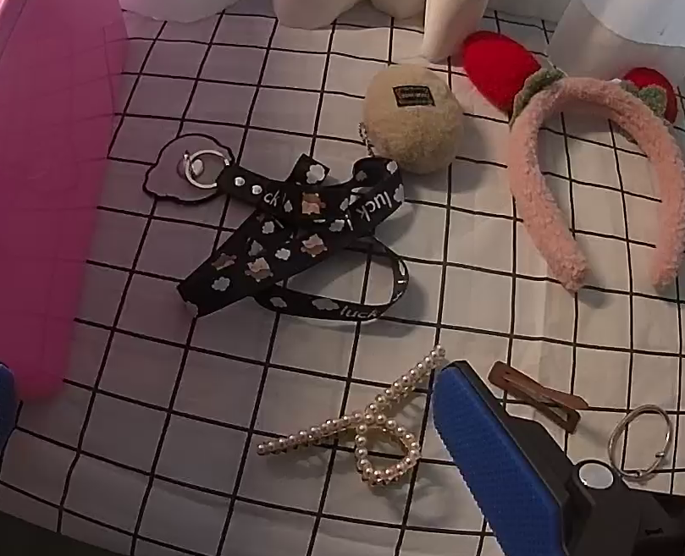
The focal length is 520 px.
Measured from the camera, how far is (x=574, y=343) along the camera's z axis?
30.8 centimetres

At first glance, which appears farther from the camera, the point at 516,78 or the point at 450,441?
the point at 516,78

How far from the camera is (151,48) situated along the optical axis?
0.364 m

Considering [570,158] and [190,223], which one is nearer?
[190,223]

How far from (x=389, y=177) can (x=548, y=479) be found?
251mm

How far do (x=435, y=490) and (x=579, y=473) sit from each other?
8.40 inches

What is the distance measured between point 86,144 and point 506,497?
0.294m

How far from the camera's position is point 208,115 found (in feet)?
1.134

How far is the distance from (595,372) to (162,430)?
264 millimetres

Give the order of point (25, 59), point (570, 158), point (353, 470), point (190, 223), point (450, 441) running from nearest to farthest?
1. point (450, 441)
2. point (25, 59)
3. point (353, 470)
4. point (190, 223)
5. point (570, 158)

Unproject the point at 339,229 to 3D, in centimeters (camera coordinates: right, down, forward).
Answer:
(-0.1, -2.8, 30.7)

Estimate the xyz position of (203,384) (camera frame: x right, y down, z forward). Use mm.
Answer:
(-76, 62, 284)

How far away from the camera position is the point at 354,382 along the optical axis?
291 mm

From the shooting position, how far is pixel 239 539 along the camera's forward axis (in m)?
0.255

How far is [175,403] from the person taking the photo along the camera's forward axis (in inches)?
10.96

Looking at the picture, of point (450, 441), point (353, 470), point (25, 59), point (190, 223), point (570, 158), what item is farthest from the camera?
point (570, 158)

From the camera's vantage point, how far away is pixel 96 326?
288 millimetres

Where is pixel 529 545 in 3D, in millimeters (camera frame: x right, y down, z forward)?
(34, 45, 76)

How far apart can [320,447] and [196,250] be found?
14.0cm

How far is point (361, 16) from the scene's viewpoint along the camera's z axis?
0.389m

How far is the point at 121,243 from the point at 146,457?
0.136 metres

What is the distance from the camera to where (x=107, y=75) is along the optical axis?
0.313 metres
